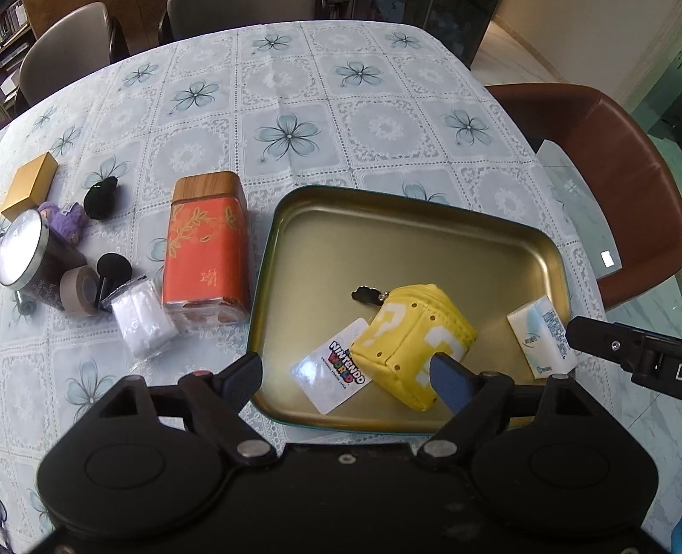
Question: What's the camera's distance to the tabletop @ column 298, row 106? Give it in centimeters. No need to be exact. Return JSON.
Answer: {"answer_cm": 37}

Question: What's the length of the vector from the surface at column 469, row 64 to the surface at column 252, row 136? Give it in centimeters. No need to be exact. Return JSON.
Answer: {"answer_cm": 207}

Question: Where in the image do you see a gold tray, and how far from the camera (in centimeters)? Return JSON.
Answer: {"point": [383, 238], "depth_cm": 30}

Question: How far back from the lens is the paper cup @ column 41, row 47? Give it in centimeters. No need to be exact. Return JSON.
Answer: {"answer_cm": null}

